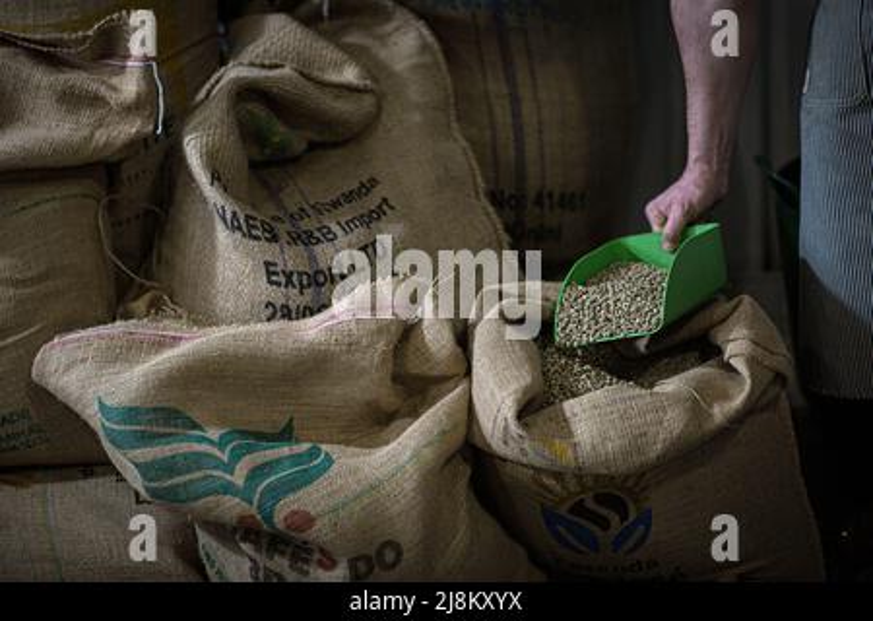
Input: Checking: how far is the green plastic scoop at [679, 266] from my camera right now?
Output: 2.39 m
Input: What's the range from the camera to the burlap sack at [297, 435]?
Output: 2.38 m
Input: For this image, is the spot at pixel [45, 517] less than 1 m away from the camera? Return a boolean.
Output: false
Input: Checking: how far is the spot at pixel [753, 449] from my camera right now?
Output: 2.37 m
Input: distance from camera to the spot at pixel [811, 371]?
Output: 2.59 m
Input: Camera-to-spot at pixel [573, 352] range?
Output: 2.44 m
